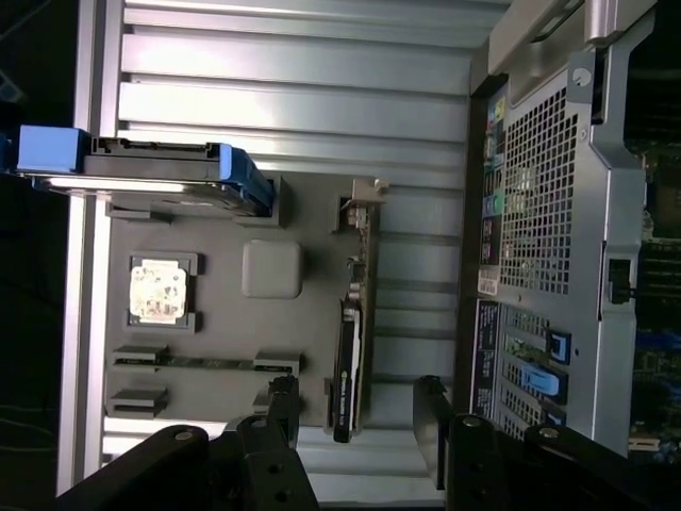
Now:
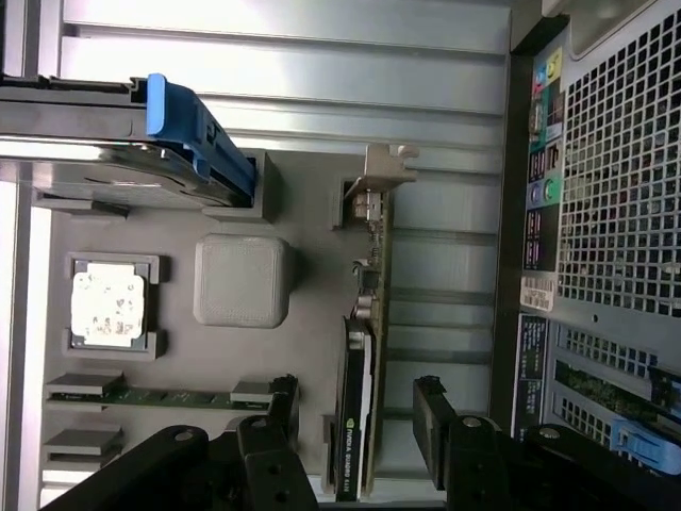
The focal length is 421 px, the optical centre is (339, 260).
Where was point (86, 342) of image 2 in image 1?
[141, 320]
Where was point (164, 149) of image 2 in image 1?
[224, 185]
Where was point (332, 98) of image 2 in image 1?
[331, 130]
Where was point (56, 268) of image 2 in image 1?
[117, 263]
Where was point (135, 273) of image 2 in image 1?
[179, 267]
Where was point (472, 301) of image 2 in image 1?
[441, 289]
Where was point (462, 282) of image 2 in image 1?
[433, 274]
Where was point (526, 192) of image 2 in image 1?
[482, 204]
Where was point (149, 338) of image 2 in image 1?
[189, 317]
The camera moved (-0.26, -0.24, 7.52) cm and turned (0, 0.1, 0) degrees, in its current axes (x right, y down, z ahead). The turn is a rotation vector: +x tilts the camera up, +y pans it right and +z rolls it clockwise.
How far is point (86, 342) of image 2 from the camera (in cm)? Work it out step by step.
Match in image 1: (141, 320)
Lens distortion: small
Corrected for the turn = (141, 320) rotated by (0, -0.1, 0) degrees = (140, 320)
Disparity in x = 140 - 86 = 54 px
Pixels from centre = 140 - 339 = -199 px
Depth = (focal length * move right - pixels from centre * move ahead) / disparity = (421 * (-0.26) - (-199) * 7.52) / 54 = (-109.46 - (-1496.48)) / 54 = 1387.02 / 54 = 25.7 cm
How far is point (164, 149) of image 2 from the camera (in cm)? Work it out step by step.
Match in image 1: (224, 185)
Lens distortion: small
Corrected for the turn = (224, 185) rotated by (0, -0.1, 0) degrees = (223, 185)
Disparity in x = 223 - 164 = 59 px
Pixels from centre = 223 - 339 = -116 px
Depth = (focal length * move right - pixels from centre * move ahead) / disparity = (421 * (-0.26) - (-116) * 7.52) / 59 = (-109.46 - (-872.32)) / 59 = 762.86 / 59 = 12.9 cm
